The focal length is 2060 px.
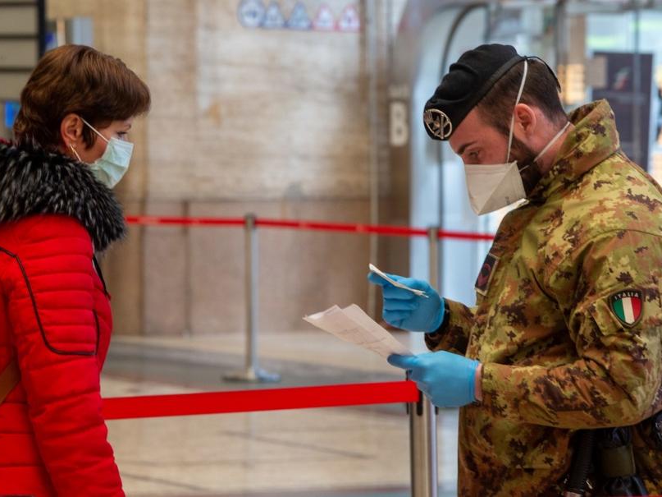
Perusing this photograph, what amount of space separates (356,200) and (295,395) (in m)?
13.8

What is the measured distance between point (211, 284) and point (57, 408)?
581 inches

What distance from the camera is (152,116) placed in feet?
58.6

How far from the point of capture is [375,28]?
18987 mm

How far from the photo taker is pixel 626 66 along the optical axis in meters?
16.5

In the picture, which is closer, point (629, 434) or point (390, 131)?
point (629, 434)

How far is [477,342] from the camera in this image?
4097 mm

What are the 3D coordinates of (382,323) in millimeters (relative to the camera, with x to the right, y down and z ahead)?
(470, 679, 18741)

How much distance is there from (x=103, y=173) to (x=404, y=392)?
1.26 m

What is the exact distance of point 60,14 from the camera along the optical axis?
1778cm

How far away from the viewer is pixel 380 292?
18.6 m

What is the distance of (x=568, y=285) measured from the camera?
370cm

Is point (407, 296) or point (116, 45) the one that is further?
point (116, 45)

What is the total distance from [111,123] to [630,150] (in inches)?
507

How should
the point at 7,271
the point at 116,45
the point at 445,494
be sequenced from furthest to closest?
the point at 116,45
the point at 445,494
the point at 7,271

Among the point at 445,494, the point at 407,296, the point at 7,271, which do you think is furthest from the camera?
the point at 445,494

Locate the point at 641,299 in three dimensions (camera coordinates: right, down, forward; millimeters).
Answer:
(527, 86, 3506)

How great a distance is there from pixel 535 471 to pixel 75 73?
1154 mm

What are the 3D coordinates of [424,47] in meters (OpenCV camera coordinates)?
(0.83, -1.78, 18.28)

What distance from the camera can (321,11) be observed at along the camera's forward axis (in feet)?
61.7

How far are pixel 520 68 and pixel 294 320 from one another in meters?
14.9

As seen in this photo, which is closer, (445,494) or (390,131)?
(445,494)

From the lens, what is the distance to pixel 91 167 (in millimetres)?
4236
